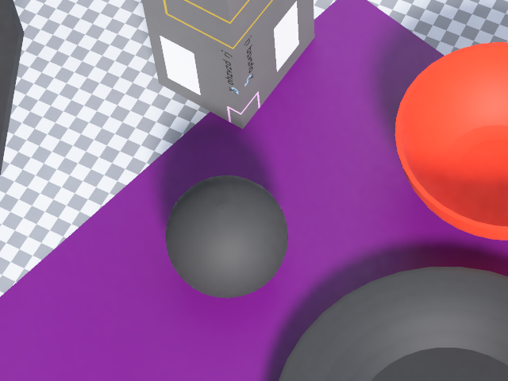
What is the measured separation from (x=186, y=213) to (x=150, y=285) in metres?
0.067

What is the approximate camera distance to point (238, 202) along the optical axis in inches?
28.52

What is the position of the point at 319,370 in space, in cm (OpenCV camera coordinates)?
(3.5, 9.5, 73.0)

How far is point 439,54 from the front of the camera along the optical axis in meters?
0.843

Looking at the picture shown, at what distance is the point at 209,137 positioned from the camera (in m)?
0.823

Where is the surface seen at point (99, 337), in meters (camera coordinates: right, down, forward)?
(-0.085, 0.081, 0.762)

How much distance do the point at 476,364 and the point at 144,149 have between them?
0.769ft

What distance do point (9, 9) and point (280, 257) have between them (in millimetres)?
193

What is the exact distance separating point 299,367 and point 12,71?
21.7 centimetres

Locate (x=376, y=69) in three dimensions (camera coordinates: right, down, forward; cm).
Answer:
(7.5, -7.4, 84.0)

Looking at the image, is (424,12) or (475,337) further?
(424,12)

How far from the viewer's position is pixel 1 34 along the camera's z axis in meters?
0.700

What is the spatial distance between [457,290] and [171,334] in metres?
0.158

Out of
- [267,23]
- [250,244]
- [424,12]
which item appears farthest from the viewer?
[424,12]

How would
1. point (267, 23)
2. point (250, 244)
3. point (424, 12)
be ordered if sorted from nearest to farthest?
point (250, 244) → point (267, 23) → point (424, 12)

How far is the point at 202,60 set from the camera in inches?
30.93

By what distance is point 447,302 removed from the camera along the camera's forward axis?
746 millimetres

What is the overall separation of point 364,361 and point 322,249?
0.075 m

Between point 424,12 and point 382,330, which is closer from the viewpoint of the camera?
point 382,330

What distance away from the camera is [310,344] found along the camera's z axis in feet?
2.404

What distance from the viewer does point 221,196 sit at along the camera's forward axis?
2.383 feet

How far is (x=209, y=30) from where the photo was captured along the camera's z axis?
2.469ft
